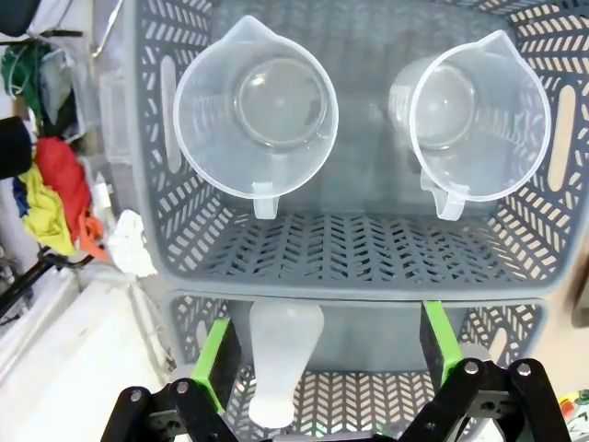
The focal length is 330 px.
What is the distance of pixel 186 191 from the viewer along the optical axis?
9.82 inches

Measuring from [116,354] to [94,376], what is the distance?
0.20 metres

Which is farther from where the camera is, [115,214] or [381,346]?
[115,214]

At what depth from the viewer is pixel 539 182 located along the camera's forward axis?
22.6cm

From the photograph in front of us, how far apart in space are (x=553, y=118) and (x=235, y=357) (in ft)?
0.90

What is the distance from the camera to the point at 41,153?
1081 millimetres

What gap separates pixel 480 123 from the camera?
255 millimetres

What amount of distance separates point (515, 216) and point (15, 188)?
5.609 ft

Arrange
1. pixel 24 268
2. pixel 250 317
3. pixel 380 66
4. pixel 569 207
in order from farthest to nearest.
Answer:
pixel 24 268 → pixel 250 317 → pixel 380 66 → pixel 569 207

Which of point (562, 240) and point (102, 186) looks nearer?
point (562, 240)

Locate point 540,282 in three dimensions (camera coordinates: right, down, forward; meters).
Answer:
(0.182, 0.042, 0.201)

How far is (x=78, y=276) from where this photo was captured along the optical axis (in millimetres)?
1539

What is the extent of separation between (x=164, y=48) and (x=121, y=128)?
1232 mm

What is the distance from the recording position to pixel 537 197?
22.9 cm

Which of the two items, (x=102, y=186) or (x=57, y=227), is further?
(x=102, y=186)

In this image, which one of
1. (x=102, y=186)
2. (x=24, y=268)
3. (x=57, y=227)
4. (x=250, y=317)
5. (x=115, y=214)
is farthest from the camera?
(x=24, y=268)

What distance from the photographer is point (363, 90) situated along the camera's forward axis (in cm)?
26.8

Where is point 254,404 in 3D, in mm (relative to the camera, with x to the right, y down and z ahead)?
(-35, 148, 249)

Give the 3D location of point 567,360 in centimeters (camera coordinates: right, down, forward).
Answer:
(45.3, 22.5, 39.3)

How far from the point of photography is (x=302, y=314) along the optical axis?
33.4 cm

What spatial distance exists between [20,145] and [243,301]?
1.16 metres

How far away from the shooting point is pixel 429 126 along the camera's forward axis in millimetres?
274

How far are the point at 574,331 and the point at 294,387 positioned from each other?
0.44 meters
